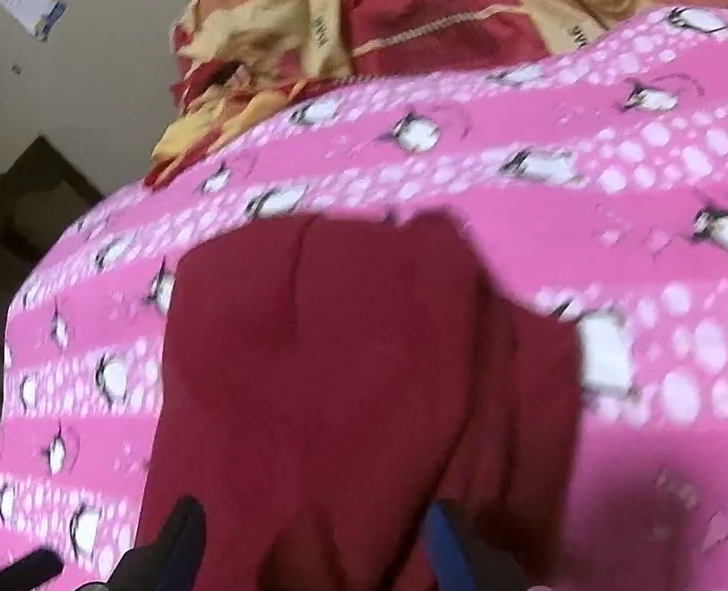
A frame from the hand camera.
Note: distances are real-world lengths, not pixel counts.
d(the spot at x=32, y=452, the spot at x=602, y=436): 523mm.
d(the spot at x=21, y=403, the spot at x=609, y=121): 667mm.
d(the spot at x=395, y=135, the spot at x=595, y=191): 169mm.
nearer the camera, the spot at x=425, y=110 or the spot at x=602, y=436: The spot at x=602, y=436.
